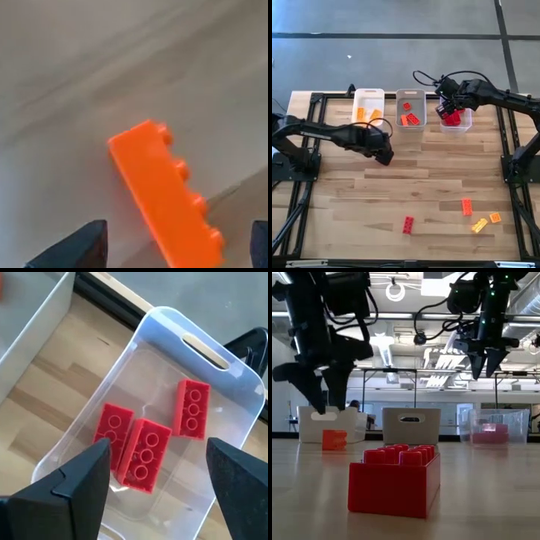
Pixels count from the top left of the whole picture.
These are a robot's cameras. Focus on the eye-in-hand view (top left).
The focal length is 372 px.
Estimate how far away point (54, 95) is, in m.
0.167
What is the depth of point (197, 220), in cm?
14.6
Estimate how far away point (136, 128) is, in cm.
14.2
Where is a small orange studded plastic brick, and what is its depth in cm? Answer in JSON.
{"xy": [166, 199], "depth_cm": 14.5}
